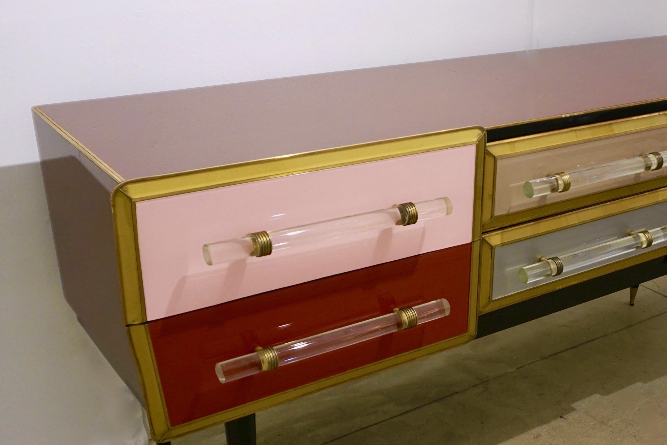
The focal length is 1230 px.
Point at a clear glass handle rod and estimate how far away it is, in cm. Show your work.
Pixel: (323, 231)
Edge pixels: (204, 256), (451, 206)
Apparent span = sqrt((451 - 204)^2 + (256 - 206)^2) = 252 px
Real span ≈ 37.9 cm
Depth = focal length * real span / apparent span = 1230 * 37.9 / 252 = 185.0 cm
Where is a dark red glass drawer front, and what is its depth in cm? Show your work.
Pixel: (297, 322)
Edge pixels: (160, 373), (468, 279)
Apparent span = sqrt((468 - 160)^2 + (373 - 279)^2) = 322 px
Real span ≈ 50.0 cm
Depth = focal length * real span / apparent span = 1230 * 50.0 / 322 = 191.0 cm
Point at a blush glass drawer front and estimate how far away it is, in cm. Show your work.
Pixel: (311, 224)
Edge pixels: (141, 264), (473, 189)
Apparent span = sqrt((473 - 141)^2 + (264 - 189)^2) = 340 px
Real span ≈ 51.1 cm
Depth = focal length * real span / apparent span = 1230 * 51.1 / 340 = 184.9 cm
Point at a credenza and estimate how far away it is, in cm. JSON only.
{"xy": [412, 211], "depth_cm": 192.2}
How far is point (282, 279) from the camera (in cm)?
186.1
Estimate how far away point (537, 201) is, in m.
2.117
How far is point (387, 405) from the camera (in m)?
2.707
